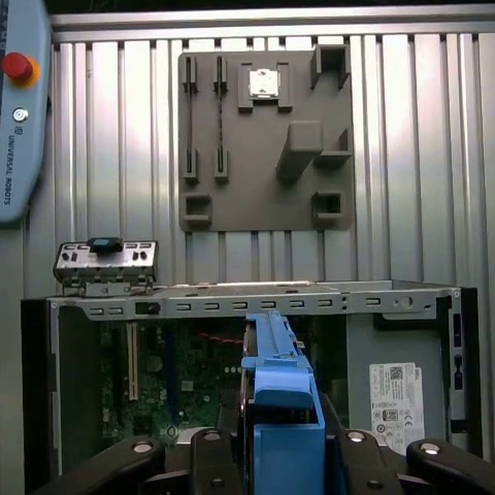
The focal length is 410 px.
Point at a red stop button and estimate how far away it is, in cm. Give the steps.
Location: (17, 66)
Endpoints: (7, 76), (26, 57)
Apparent size = √((26 − 7)² + (76 − 57)²) = 27 px
True size ≈ 2.9 cm
Distance = focal length × true size / apparent size = 410 × 2.9 / 27 = 44.0 cm
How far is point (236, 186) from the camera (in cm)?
48.3
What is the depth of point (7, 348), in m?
0.487
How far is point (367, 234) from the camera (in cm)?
48.9
